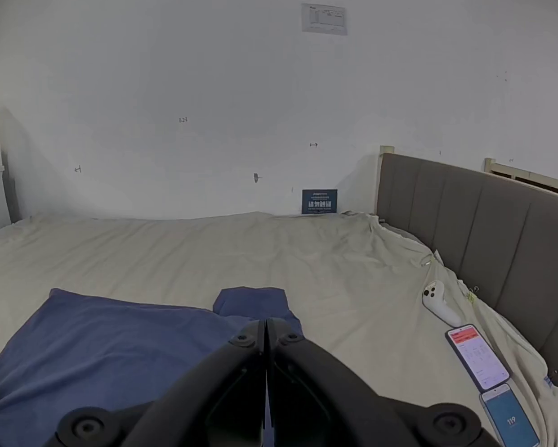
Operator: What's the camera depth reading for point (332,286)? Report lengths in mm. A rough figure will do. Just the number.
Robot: 615
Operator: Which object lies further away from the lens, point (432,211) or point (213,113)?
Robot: point (213,113)
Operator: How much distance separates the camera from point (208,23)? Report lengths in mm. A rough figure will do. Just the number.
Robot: 913
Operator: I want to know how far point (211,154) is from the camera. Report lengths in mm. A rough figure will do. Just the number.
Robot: 1126
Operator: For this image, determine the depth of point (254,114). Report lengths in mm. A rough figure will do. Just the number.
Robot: 1086
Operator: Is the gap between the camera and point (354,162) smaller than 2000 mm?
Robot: yep
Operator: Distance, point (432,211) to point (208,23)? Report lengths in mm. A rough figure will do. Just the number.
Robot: 1217
